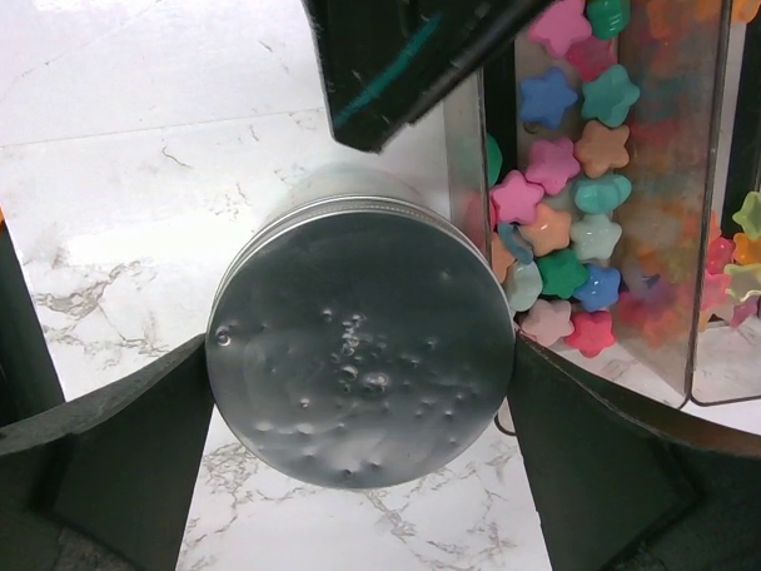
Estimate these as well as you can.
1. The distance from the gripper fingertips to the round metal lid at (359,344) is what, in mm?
19 millimetres.
